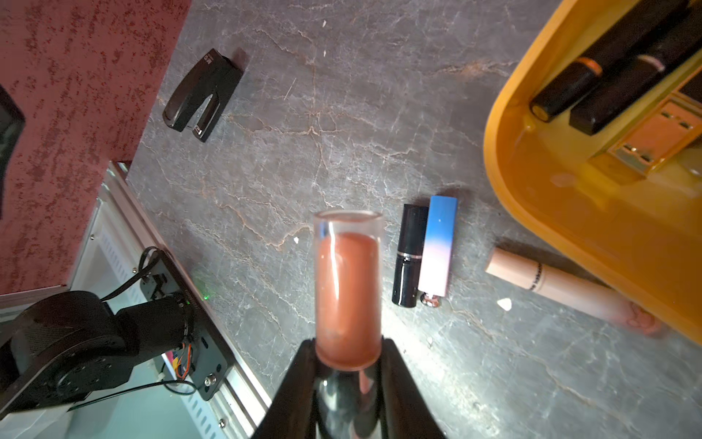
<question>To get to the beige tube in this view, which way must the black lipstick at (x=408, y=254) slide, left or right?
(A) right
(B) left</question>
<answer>A</answer>
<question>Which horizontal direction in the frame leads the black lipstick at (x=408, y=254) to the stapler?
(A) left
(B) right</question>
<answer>A</answer>
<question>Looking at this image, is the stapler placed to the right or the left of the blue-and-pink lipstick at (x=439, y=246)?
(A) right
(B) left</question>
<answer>B</answer>
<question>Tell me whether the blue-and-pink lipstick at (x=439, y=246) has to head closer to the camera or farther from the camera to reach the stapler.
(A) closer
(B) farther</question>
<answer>B</answer>
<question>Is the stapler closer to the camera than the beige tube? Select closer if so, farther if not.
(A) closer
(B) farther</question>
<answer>B</answer>
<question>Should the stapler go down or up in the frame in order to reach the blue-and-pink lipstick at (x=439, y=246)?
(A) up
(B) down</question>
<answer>B</answer>
